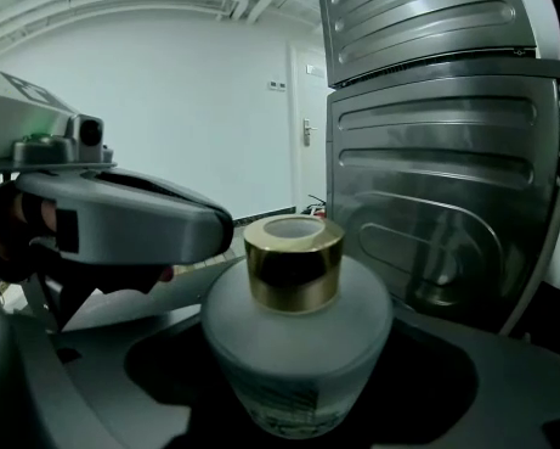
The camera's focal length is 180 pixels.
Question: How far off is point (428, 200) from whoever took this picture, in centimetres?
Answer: Approximately 28.5 centimetres.

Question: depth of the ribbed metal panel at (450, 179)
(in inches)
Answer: Estimated at 9.5 inches.

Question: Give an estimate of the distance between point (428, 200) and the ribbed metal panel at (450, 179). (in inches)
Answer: Estimated: 2.2 inches.

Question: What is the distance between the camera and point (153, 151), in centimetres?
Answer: About 141.2 centimetres from the camera.

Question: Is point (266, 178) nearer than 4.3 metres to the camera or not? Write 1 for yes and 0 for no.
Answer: 1

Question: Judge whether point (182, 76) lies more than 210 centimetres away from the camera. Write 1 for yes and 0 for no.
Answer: 0

